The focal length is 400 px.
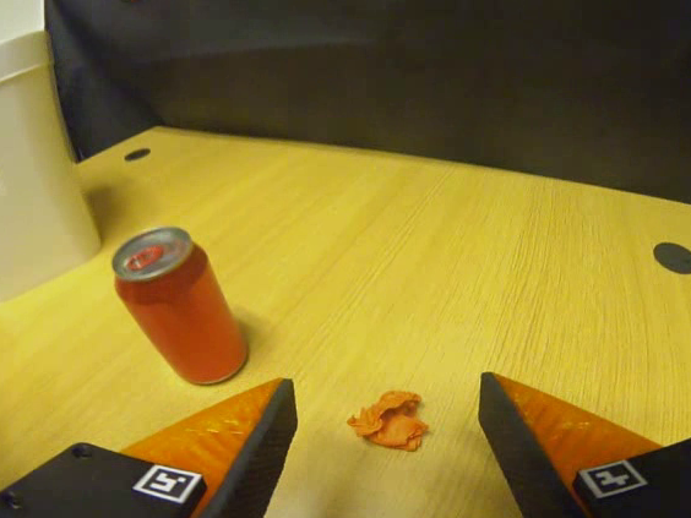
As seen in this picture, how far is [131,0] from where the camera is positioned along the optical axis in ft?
1.64

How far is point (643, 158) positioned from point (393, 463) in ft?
1.51

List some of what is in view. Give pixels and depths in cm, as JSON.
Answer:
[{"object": "red pop can", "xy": [178, 304], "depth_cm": 20.4}, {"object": "crumpled paper", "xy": [390, 420], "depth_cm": 20.9}]

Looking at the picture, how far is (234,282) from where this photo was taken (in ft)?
1.14

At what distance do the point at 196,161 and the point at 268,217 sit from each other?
0.851ft

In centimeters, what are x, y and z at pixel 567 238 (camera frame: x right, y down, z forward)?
(22.6, -2.0, 35.4)

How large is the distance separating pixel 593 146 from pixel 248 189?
1.456ft

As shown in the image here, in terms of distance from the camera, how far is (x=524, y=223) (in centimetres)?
38.3

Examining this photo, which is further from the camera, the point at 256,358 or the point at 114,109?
the point at 114,109

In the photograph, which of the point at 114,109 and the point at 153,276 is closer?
the point at 153,276

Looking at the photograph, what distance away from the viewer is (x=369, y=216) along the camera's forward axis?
419 millimetres

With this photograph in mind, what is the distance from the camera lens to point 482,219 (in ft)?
1.30

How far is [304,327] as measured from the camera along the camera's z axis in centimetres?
29.9

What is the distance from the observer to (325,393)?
0.25 metres

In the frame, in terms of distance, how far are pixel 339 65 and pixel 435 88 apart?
13.2 centimetres

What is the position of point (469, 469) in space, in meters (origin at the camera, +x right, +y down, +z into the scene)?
(0.067, 0.141, 0.189)

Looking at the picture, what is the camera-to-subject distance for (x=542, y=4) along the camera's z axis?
0.28m
